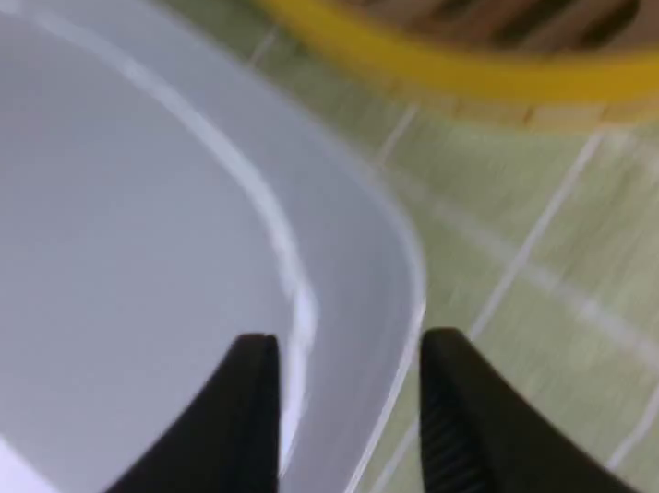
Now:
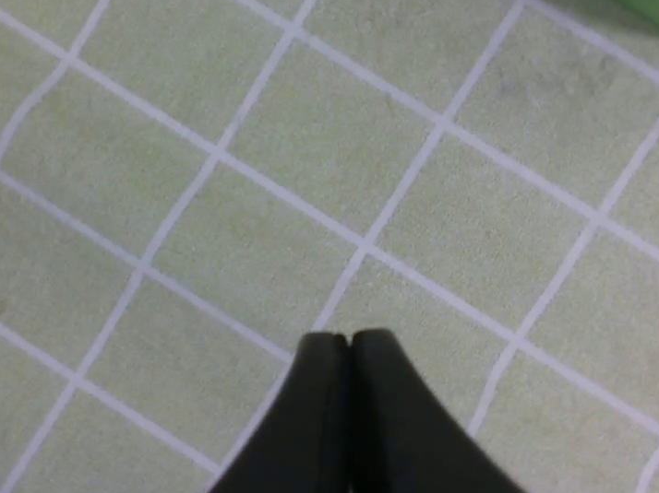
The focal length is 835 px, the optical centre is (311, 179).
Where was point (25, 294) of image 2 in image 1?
out of view
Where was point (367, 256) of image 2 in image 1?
out of view
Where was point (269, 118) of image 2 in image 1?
out of view
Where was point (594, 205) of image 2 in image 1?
out of view
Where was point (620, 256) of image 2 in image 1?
out of view
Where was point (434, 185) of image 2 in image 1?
out of view
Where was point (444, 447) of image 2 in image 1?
on the gripper
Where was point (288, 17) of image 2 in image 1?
out of view
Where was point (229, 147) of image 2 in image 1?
out of view
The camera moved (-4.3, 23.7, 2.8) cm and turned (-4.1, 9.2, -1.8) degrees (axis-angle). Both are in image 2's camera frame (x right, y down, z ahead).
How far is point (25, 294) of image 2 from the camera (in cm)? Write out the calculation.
Same point in image 1: out of view, so can't triangulate
Depth by eye ≈ 23.4 cm
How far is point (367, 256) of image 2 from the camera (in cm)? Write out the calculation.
Same point in image 1: out of view, so can't triangulate
Depth by eye ≈ 22.7 cm
